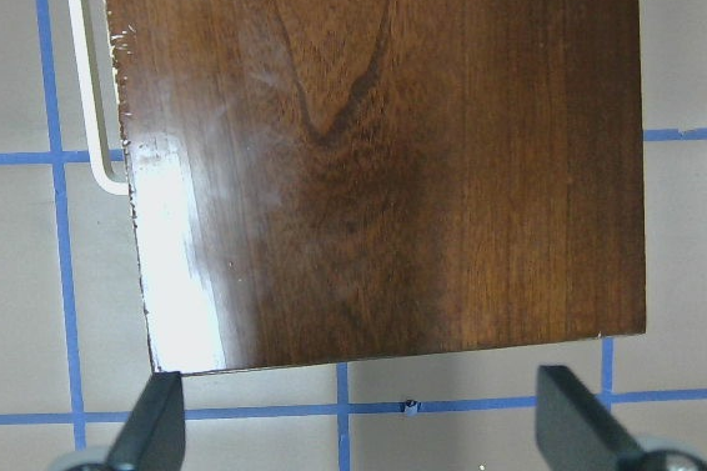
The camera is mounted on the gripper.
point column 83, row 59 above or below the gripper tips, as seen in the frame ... above
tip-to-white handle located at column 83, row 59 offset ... 15 centimetres left; 10 centimetres up; 19 centimetres forward
